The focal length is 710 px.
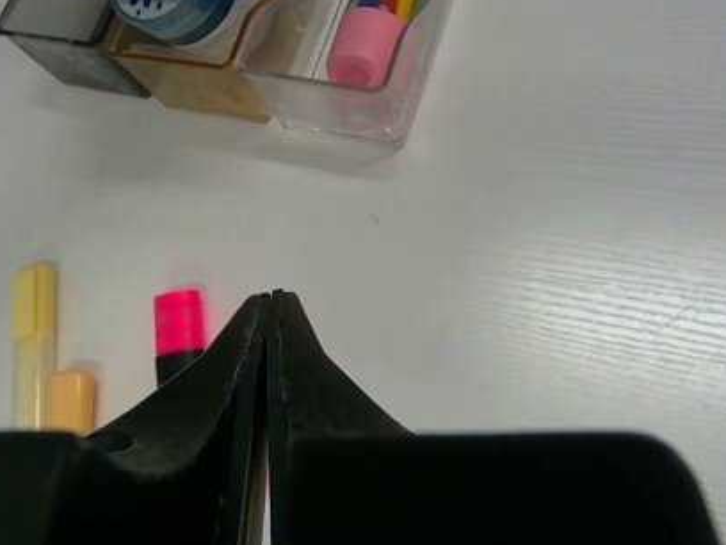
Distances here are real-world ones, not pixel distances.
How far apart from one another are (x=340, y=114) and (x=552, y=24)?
0.127 metres

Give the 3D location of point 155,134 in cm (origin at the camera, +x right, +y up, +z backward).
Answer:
(-12.6, 8.3, -41.3)

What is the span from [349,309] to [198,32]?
161 millimetres

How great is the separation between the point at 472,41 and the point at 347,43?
0.076 metres

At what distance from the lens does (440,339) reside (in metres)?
0.338

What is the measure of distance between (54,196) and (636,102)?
0.332 meters

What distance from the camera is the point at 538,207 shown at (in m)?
0.348

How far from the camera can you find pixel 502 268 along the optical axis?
343mm

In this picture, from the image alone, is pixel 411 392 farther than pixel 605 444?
Yes

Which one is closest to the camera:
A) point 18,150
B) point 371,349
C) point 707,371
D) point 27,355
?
point 707,371

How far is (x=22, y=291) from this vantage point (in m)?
0.381

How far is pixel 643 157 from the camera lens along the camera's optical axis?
1.131 feet

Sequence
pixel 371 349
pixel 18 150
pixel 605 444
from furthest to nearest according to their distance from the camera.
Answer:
1. pixel 18 150
2. pixel 371 349
3. pixel 605 444

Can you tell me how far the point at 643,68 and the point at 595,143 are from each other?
0.048 metres

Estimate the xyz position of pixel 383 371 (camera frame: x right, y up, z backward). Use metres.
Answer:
(0.009, -0.046, -0.339)

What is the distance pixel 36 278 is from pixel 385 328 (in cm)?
19.9

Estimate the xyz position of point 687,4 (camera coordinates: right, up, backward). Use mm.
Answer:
(166, 137, -364)

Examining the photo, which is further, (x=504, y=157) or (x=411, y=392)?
(x=504, y=157)

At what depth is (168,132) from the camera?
411 millimetres

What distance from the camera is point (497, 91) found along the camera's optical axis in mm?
373

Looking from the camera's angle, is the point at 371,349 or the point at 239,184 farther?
the point at 239,184

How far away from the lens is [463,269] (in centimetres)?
34.7

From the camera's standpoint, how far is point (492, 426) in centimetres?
32.2
